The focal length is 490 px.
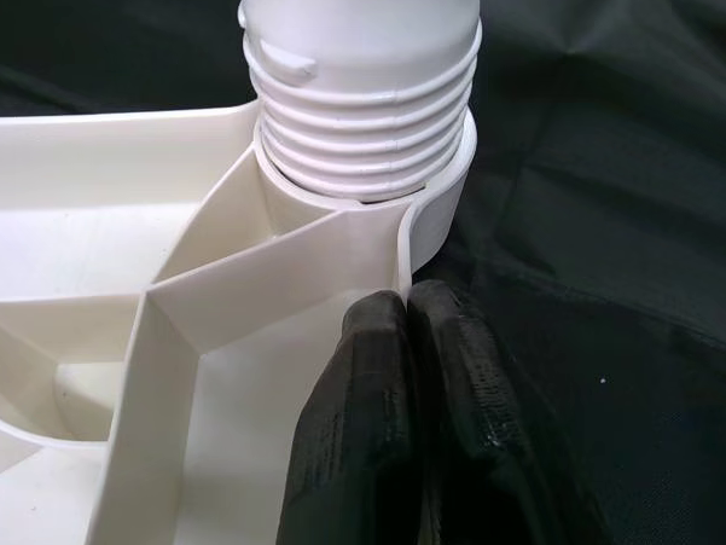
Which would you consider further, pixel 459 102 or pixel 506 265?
pixel 506 265

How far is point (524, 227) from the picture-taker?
153 mm

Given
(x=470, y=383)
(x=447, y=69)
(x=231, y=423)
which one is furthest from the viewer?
(x=231, y=423)

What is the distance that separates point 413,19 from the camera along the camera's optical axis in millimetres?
91

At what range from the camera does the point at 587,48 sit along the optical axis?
18.5 centimetres

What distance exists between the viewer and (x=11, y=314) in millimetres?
135

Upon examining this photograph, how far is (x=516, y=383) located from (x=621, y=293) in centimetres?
9.5

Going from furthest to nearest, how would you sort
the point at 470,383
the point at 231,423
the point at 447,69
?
the point at 231,423 > the point at 447,69 > the point at 470,383

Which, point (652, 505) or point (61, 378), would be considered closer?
point (652, 505)

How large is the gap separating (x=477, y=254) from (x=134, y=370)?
9.8 centimetres

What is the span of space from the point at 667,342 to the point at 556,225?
4.5cm

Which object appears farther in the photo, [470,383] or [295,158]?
[295,158]

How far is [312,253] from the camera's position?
0.131m

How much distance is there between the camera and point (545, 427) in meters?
0.059

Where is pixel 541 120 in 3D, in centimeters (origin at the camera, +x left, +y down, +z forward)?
(-6.2, -5.3, 17.2)

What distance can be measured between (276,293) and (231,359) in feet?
0.084

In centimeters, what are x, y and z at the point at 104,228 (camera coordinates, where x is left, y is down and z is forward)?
(9.3, -1.6, 17.8)

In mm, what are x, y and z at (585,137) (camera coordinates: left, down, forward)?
(-76, -46, 167)

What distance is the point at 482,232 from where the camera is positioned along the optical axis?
152 mm

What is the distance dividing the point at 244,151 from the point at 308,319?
0.053m

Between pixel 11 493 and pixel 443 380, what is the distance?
13.2 centimetres

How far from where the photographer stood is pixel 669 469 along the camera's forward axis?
0.382 feet

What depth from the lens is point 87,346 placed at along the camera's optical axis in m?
0.147
